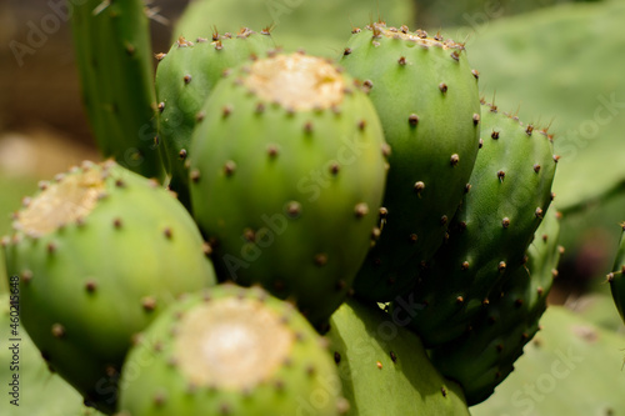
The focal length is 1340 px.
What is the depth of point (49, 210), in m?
0.303
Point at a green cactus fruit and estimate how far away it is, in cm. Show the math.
Position in the image: (416, 143)
Edge pixels: (404, 292), (419, 30)
Apparent size = sqrt((419 - 404)^2 + (292 - 30)^2) = 262 px
Actual size ≈ 6.8 cm
Distance = focal length * actual size / apparent size = 1340 * 6.8 / 262 = 34.8 cm
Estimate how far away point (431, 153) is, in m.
0.342
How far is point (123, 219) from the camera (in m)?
0.294
